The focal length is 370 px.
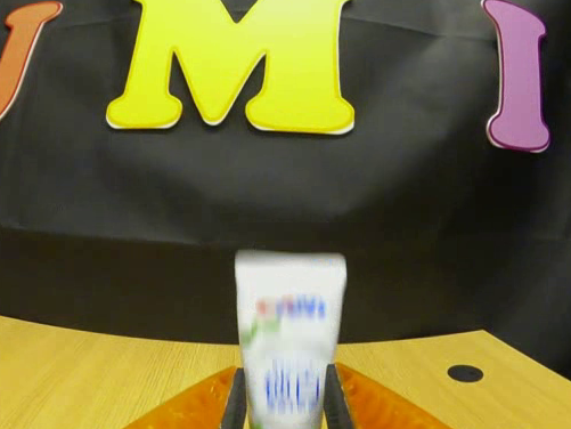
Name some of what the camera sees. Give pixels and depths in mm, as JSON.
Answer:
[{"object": "white toothpaste tube", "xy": [287, 339], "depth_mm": 124}]

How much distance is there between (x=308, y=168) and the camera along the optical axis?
1.541ft

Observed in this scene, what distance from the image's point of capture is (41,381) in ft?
1.04

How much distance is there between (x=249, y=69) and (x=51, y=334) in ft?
1.71

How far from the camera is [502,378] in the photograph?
0.40 m

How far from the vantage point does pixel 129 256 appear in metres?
0.45

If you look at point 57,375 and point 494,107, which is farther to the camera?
point 494,107

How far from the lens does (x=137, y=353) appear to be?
1.445ft

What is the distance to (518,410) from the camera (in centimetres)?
31.8

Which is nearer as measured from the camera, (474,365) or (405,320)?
(474,365)

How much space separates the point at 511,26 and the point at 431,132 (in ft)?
1.03

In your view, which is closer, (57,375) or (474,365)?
(57,375)

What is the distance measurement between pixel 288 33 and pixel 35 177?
1.389ft

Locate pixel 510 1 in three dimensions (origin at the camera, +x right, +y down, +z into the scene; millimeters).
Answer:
(423, -461, 479)

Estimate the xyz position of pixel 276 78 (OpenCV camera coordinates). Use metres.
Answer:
(-0.012, -0.207, 0.456)

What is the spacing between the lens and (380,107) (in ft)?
1.55

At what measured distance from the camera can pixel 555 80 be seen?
476 millimetres

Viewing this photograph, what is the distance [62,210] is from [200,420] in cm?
44.6
